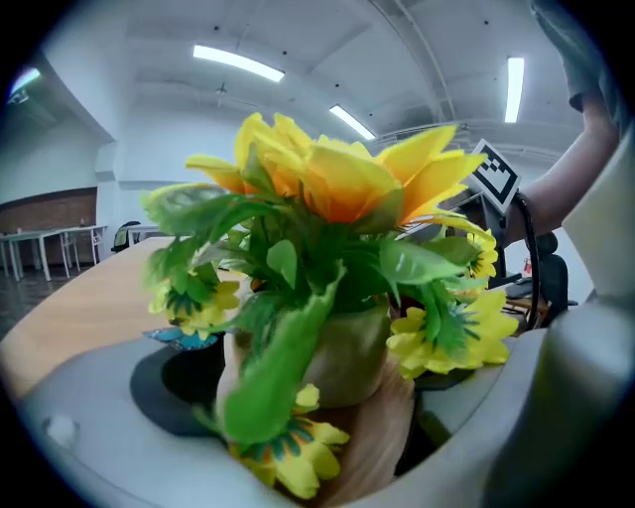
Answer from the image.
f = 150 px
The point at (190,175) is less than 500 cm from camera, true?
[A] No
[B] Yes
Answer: B
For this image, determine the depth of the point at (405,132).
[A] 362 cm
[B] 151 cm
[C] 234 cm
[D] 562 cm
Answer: C
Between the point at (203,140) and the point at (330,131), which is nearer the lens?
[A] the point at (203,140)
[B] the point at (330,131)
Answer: A
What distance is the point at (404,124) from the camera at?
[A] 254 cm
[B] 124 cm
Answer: A
